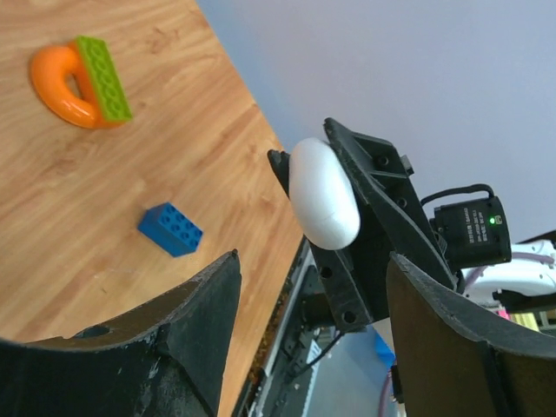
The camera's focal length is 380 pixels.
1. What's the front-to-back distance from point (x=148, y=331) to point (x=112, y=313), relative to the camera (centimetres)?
34.0 cm
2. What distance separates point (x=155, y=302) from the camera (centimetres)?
9.6 cm
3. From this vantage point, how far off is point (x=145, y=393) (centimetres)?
6.6 cm
